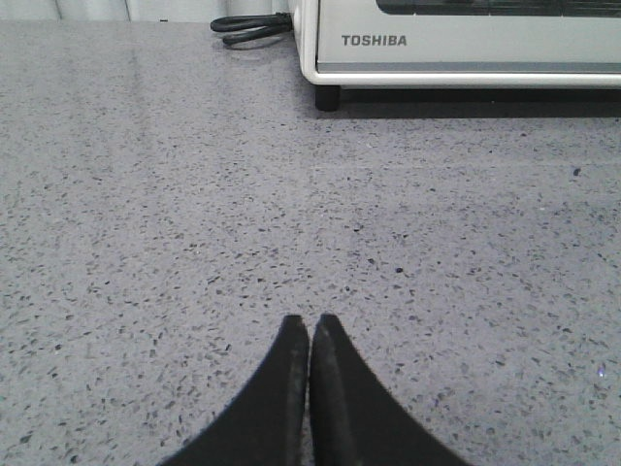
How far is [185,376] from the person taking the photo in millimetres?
159

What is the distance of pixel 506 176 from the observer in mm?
265

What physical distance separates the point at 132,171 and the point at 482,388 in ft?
0.679

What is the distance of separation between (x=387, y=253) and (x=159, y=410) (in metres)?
0.110

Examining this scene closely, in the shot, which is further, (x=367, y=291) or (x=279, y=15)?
(x=279, y=15)

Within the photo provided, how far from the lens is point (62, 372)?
0.526 ft

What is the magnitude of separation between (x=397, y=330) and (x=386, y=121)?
0.183 metres

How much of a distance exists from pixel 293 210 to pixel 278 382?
6.27 inches

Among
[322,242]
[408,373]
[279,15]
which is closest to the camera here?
[408,373]

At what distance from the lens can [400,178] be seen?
26.3 centimetres

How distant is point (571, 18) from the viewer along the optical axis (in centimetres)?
29.2

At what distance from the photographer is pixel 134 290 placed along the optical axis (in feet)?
0.628

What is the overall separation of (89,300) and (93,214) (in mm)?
61

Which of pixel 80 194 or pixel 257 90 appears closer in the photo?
pixel 80 194

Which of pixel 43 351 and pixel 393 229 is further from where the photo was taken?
pixel 393 229

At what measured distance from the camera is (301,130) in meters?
0.313

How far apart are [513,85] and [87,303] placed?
266 mm

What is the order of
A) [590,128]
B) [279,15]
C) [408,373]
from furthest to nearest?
[279,15] → [590,128] → [408,373]

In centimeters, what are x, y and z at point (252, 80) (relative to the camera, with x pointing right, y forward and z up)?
(-4.8, 39.2, 10.9)

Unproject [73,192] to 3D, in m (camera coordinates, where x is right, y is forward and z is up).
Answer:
(-0.123, 0.249, 0.011)

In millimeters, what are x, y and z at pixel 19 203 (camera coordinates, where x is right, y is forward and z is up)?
(-145, 241, 5)

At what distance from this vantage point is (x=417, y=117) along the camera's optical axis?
33.0 centimetres

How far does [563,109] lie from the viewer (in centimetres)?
34.3
